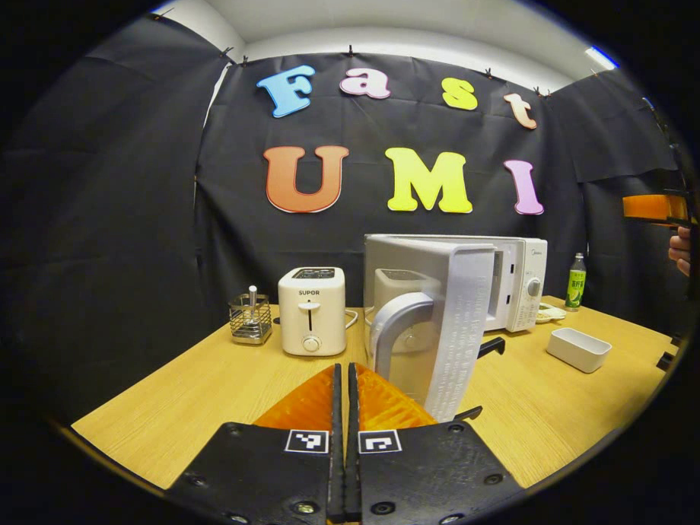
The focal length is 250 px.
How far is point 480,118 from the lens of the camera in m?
0.810

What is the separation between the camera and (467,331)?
0.127 meters

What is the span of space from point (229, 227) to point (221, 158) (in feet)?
1.031

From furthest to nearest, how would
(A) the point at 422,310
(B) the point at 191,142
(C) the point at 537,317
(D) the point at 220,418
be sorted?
(B) the point at 191,142 → (C) the point at 537,317 → (D) the point at 220,418 → (A) the point at 422,310

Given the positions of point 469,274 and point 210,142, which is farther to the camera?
point 210,142

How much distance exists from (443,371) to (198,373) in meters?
0.382

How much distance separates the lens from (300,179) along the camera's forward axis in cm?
80.8

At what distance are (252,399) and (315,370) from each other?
12.4cm

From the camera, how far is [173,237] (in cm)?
64.8

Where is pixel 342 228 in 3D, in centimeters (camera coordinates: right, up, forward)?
(-2.7, 13.2, 82.8)

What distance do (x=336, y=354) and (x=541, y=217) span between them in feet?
3.432

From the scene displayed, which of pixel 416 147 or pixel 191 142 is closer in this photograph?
pixel 191 142

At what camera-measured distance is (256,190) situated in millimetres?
784

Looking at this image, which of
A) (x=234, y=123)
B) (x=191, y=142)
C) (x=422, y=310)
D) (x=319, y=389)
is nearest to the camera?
(x=319, y=389)

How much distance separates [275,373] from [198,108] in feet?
3.457

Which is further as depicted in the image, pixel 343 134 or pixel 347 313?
pixel 343 134

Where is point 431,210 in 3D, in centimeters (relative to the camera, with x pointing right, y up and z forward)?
(30.8, 22.2, 85.9)

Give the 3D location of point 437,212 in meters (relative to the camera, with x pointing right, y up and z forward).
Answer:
(0.332, 0.213, 0.859)

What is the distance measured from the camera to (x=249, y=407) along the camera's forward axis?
248 mm

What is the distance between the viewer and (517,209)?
2.680 feet

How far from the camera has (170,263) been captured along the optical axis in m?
0.640

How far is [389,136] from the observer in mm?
832

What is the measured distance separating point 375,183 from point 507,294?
61.4 cm
